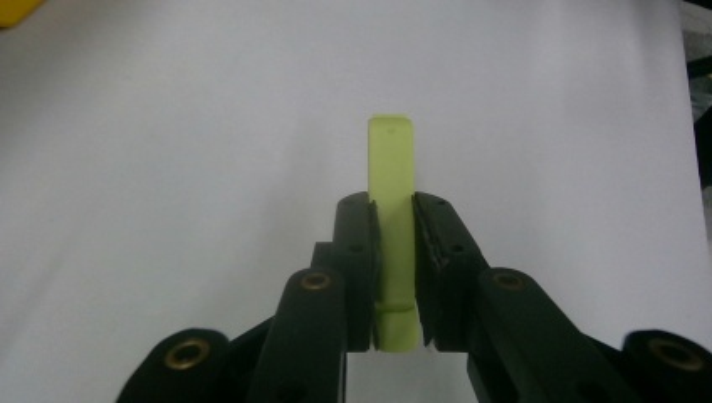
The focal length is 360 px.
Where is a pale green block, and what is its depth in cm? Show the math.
Location: (392, 172)
Opposite edges: (389, 116), (396, 351)
Apparent span = sqrt((396 - 389)^2 + (351 - 116)^2) = 235 px
True span ≈ 5.6 cm
Distance from the camera = focal length * true span / apparent span = 360 * 5.6 / 235 = 8.6 cm
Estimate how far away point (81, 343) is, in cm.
12.6
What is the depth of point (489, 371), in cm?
6.6
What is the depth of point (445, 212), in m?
0.087
